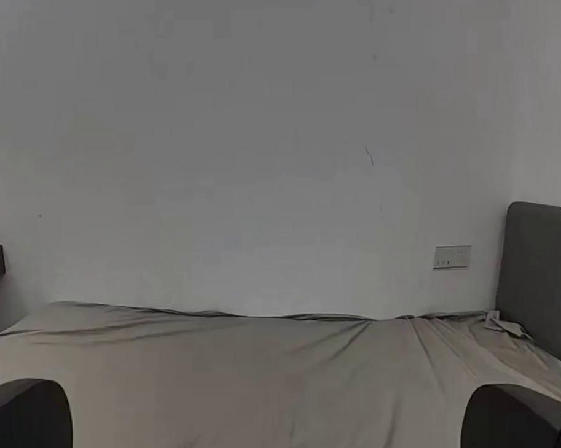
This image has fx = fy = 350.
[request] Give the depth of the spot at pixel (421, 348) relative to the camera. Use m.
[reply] about 1.093 m
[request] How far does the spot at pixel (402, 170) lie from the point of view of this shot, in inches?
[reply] about 50.8 in
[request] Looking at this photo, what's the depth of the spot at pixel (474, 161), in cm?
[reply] about 129.0 cm
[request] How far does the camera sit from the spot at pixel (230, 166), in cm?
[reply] about 127.1 cm
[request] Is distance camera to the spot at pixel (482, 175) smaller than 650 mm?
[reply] no
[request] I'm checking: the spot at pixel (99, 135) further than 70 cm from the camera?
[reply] yes
